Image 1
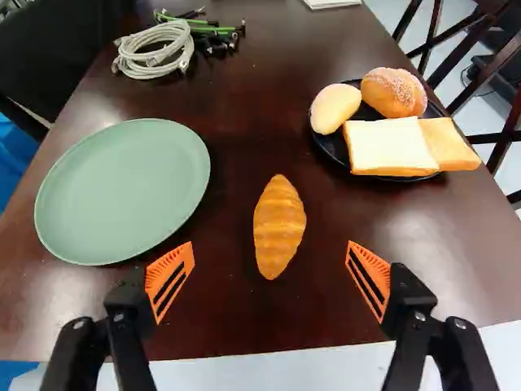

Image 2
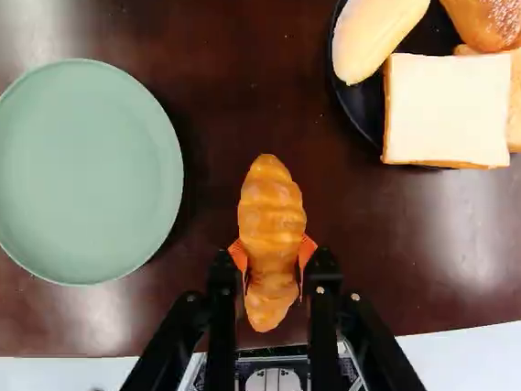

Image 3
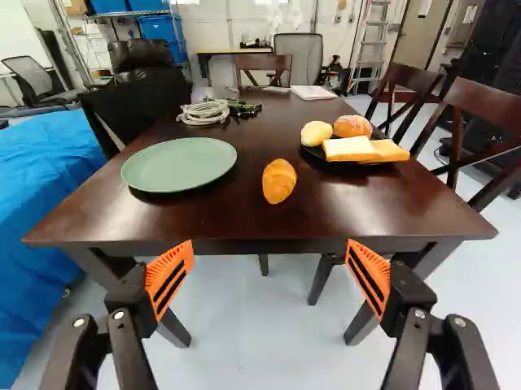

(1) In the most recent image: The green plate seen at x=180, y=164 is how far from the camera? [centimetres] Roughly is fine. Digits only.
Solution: 47
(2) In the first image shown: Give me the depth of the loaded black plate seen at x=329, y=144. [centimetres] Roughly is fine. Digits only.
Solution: 33
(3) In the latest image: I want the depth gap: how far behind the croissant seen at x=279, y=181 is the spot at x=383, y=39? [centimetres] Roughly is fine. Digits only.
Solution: 326
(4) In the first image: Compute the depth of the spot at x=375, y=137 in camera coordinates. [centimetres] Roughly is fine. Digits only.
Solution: 30
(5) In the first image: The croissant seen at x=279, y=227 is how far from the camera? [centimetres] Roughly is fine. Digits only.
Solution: 23
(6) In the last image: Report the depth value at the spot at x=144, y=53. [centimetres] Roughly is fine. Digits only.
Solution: 223
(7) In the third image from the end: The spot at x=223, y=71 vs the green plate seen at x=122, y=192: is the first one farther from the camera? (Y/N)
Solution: Y
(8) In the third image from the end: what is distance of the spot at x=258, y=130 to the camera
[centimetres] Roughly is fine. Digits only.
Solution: 36
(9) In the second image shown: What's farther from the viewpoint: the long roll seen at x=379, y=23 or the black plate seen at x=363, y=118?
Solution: black plate
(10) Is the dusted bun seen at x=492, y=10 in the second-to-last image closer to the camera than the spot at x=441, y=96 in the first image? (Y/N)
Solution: Y
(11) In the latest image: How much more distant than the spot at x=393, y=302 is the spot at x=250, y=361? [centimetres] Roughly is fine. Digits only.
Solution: 62
